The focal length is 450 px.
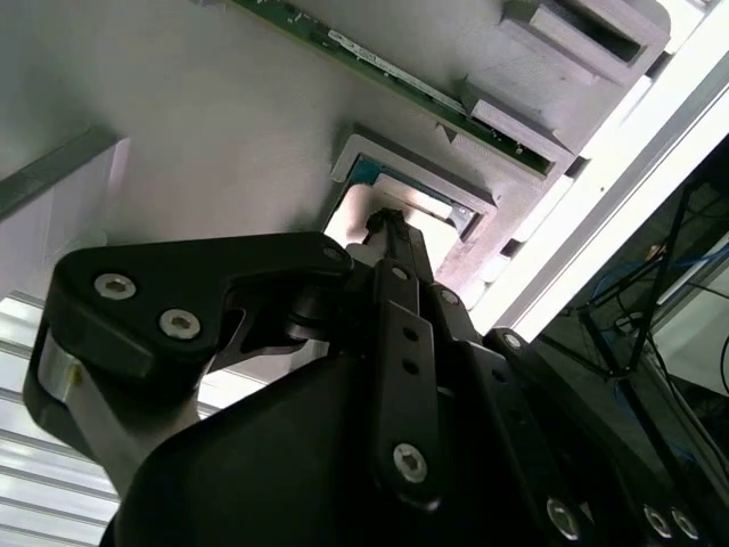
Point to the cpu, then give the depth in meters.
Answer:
[424, 203], 0.155 meters

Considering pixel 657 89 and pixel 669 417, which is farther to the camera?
pixel 669 417

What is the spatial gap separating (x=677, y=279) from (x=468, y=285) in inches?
38.47

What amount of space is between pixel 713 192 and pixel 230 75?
1242mm

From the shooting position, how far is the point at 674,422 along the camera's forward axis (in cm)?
91.3

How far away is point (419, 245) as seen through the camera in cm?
15.1

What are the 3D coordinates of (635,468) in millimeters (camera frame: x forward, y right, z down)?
(90, 55, 40)

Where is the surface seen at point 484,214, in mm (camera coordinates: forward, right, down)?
(158, 42, -19)

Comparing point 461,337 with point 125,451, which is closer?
point 125,451

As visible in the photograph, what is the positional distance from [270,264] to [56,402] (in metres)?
0.047

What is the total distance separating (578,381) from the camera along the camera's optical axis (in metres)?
1.425

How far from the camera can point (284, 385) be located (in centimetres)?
8.0

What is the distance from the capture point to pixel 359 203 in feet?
0.503

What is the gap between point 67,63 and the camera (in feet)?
0.471

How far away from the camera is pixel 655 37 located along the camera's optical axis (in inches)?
4.57

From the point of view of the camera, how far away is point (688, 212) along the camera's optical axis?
1073 millimetres

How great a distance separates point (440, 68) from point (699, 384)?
1483 millimetres

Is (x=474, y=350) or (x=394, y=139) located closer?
(x=474, y=350)
